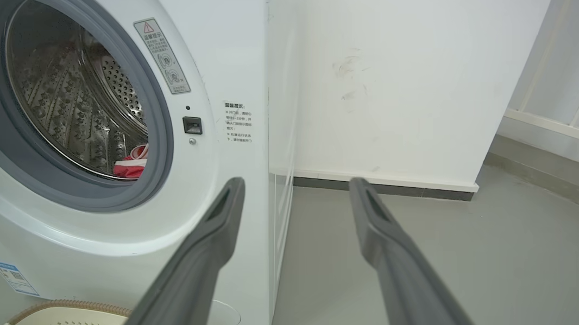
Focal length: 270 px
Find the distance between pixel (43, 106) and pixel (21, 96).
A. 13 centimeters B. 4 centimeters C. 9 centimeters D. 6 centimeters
A.
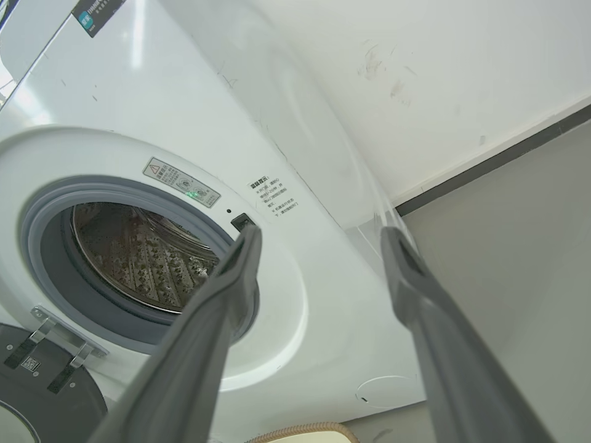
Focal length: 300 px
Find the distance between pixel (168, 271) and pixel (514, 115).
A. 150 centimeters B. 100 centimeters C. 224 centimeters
B.
